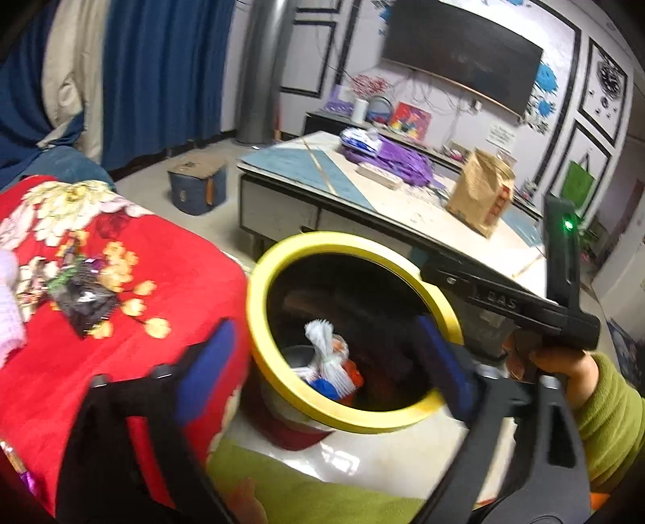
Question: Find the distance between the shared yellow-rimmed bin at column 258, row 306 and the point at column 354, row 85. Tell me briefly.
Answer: Around 2.039 m, point to point.

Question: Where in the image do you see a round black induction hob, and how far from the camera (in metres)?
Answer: I can't spot any round black induction hob.

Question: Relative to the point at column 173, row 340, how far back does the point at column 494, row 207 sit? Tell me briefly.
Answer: By about 0.482 m.

